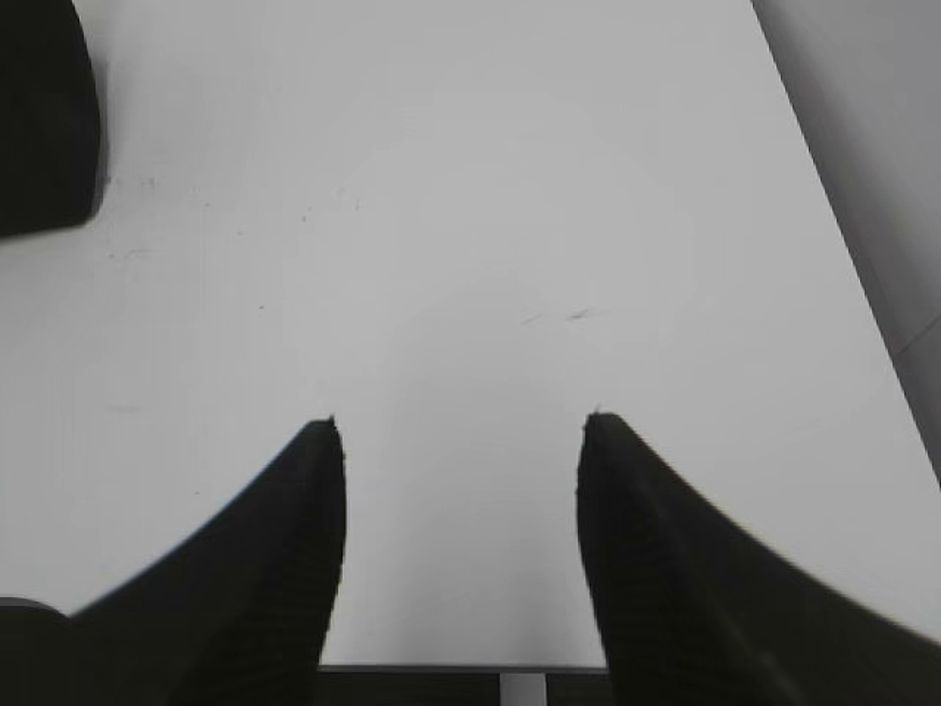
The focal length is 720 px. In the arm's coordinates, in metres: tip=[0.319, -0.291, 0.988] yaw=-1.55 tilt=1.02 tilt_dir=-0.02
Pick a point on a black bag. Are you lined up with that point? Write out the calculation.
Black bag: at (44, 119)
Where the gripper would land, going straight down: (423, 682)
Offset right in the picture ≈ -0.204 m
Offset up in the picture ≈ 0.257 m
Picture right, in the arm's axes = (cos(yaw), sin(yaw)) = (cos(-1.55), sin(-1.55)) = (0.021, -1.000)
Picture up, in the arm's axes = (-sin(yaw), cos(yaw)) = (1.000, 0.021)
Move = offset right × picture right + offset up × picture up = -0.204 × (0.021, -1.000) + 0.257 × (1.000, 0.021) = (0.253, 0.209) m
New position = tip + move = (0.319, -0.291) + (0.253, 0.209) = (0.572, -0.082) m
Distance to move = √(0.253² + 0.209²) = 0.328 m
Lined up (within 0.02 m)? 0.328 ≥ 0.02, so no
